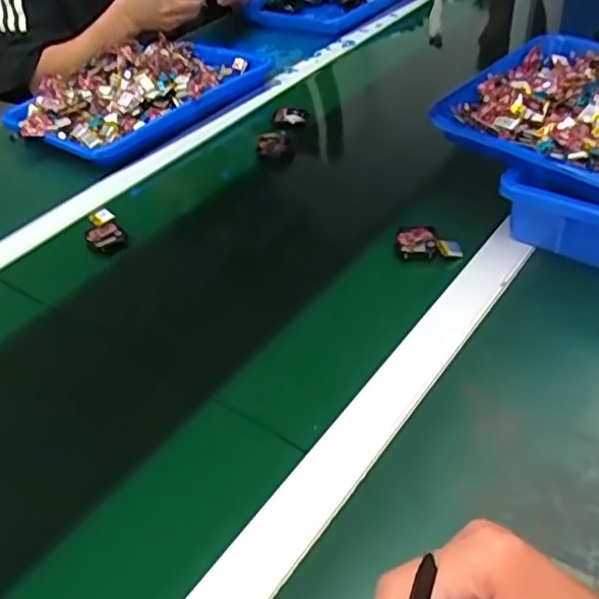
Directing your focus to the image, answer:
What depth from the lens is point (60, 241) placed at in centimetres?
65.0

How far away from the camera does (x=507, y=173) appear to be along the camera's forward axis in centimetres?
54.6

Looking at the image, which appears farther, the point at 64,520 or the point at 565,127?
the point at 64,520

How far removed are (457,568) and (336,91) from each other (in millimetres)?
2232

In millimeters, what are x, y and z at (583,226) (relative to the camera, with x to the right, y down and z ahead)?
(231, -60, 521)

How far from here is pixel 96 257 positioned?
0.642 meters

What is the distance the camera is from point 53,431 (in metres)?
0.610

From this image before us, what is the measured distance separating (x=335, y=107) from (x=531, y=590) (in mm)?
2301

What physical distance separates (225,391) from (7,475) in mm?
263

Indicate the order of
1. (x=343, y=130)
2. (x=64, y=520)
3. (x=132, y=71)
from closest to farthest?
(x=64, y=520), (x=132, y=71), (x=343, y=130)

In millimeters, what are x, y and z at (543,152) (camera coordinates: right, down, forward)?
(202, -122, 528)

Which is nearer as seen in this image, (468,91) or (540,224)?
(540,224)

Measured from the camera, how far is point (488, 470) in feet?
1.331

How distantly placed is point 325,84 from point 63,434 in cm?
192.7

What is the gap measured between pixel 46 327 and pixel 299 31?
71.9 centimetres

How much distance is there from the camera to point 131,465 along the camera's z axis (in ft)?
2.049

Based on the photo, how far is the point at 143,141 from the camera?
787 millimetres

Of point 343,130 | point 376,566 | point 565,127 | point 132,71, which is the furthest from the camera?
point 343,130

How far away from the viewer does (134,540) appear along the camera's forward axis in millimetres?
407

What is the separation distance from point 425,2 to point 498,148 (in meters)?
0.716

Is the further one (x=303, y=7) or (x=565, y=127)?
(x=303, y=7)

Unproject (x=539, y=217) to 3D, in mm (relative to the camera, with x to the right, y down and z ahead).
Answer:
(206, -70, 547)

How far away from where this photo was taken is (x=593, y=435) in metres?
0.427
